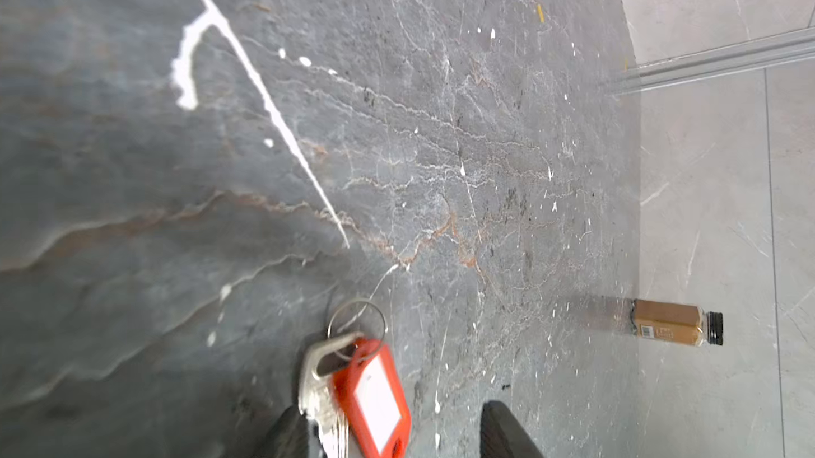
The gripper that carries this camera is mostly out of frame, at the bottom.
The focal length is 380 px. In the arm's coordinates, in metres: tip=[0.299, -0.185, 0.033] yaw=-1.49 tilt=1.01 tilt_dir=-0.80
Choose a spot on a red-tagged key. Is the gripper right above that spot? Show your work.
Red-tagged key: at (372, 404)
Spot straight below the gripper: (339, 415)
Error right in the image ~ 0.011 m
Error up in the image ~ 0.000 m
Image right, in the arm's axes = (cos(yaw), sin(yaw)) = (cos(-1.49), sin(-1.49)) = (0.081, -0.997)
Image up, in the arm's axes = (-sin(yaw), cos(yaw)) = (0.997, 0.081)
Move = error right * image right + error up * image up = 0.011 * (0.081, -0.997) + 0.000 * (0.997, 0.081) = (0.001, -0.011) m
Goal = tip + move = (0.299, -0.185) + (0.001, -0.011) = (0.300, -0.196) m
Distance to move = sqrt(0.001**2 + (-0.011)**2) = 0.011 m
Lined up (within 0.02 m)? 0.011 < 0.02, so yes
